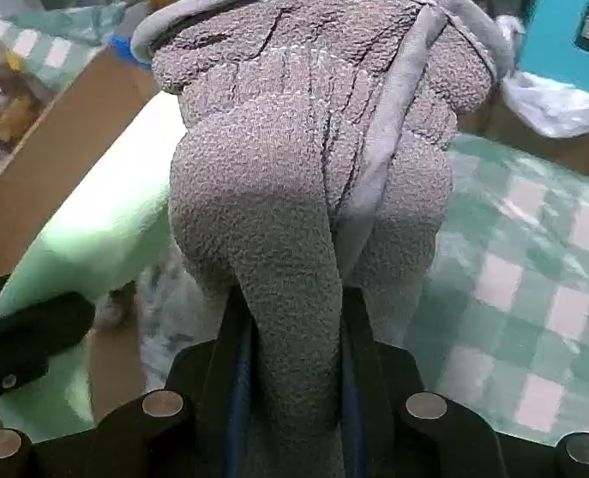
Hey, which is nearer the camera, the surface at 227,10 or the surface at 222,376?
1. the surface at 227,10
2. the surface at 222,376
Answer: 2
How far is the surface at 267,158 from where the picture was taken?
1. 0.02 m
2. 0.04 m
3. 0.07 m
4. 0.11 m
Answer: 4
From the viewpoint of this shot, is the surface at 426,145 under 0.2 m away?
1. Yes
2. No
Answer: 1
